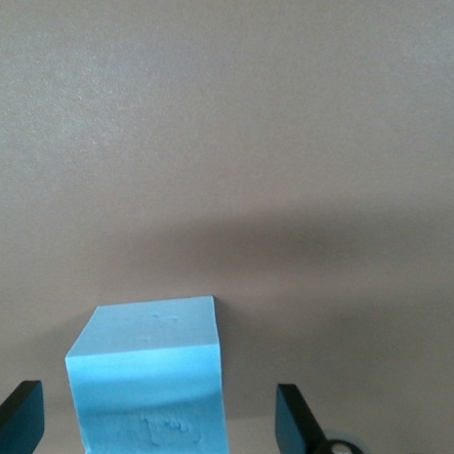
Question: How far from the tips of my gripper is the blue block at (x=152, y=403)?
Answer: 10 mm

